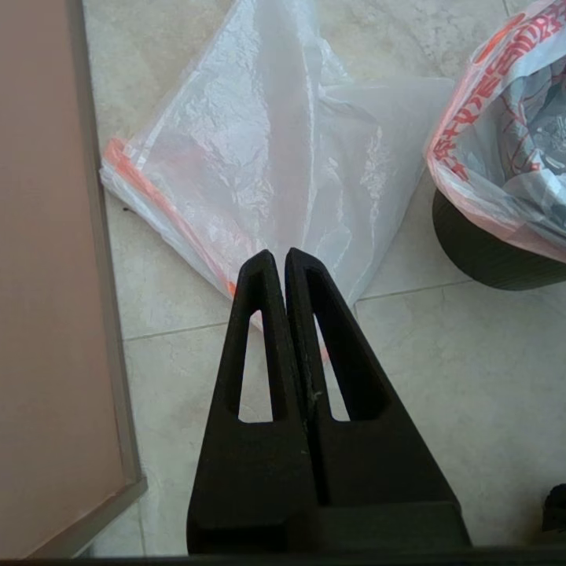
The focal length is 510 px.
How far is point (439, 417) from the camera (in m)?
0.63
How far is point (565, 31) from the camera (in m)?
0.41
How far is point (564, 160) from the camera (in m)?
0.42
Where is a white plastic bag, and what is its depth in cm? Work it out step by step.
Location: (271, 163)
Opposite edges: (173, 93), (399, 223)
Apparent size = sqrt((399 - 173)^2 + (223 - 93)^2) = 261 px
Actual size: about 34.1 cm
Depth = focal length * actual size / apparent size = 510 * 34.1 / 261 = 66.6 cm
